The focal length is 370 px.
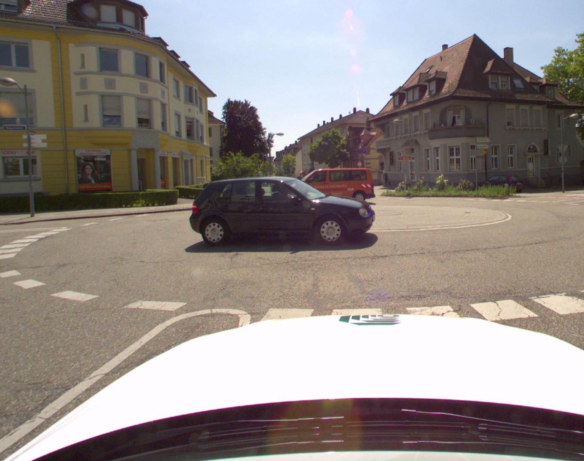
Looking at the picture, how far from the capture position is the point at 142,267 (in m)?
7.30

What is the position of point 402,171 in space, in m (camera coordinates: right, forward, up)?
(12.41, 39.23, 6.44)

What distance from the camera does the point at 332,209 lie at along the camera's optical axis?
25.0ft

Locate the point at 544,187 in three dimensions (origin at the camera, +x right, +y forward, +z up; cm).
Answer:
(2381, 3069, 379)

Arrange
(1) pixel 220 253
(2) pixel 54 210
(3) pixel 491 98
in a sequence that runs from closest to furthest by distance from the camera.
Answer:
(1) pixel 220 253 < (2) pixel 54 210 < (3) pixel 491 98

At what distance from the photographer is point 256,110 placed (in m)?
57.7

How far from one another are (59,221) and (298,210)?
12.9 meters

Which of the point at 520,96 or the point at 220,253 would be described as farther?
the point at 520,96

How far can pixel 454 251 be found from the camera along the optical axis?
6.53 meters

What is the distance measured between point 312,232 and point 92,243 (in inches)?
240

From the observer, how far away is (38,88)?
2510cm

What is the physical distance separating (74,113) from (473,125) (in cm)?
2916

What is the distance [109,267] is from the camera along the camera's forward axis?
746 centimetres

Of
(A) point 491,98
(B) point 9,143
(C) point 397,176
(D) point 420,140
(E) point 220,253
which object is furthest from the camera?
(C) point 397,176

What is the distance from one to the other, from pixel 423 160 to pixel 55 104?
28904 millimetres

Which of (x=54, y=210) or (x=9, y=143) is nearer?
(x=54, y=210)

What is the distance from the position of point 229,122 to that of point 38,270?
5065 cm

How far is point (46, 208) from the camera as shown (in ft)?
69.0

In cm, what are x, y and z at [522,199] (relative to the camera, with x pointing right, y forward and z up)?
(1298, 1864, 156)

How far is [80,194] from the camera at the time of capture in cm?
2485

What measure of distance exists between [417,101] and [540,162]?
1355 centimetres

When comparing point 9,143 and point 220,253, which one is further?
point 9,143

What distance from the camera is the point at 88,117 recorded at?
25.6 m
